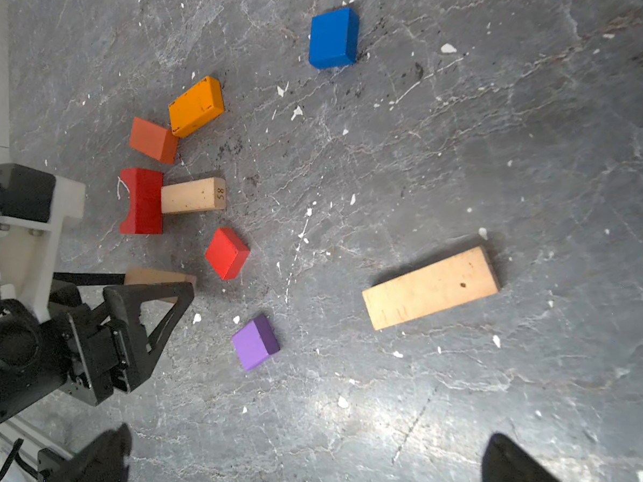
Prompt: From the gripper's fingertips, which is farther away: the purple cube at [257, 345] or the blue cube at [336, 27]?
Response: the blue cube

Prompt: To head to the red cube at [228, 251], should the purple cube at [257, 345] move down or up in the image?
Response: up

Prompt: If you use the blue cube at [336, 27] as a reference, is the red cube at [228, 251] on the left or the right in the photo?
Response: left

